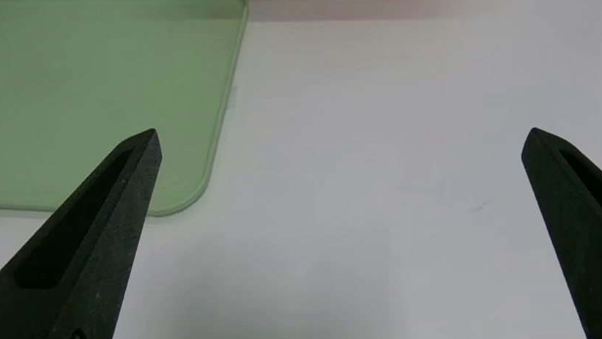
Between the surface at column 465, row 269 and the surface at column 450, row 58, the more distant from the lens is the surface at column 450, row 58.
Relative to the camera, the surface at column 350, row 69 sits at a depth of 42 centimetres.
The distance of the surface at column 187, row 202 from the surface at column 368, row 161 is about 14 centimetres.
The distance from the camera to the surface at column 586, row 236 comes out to 9 centimetres.
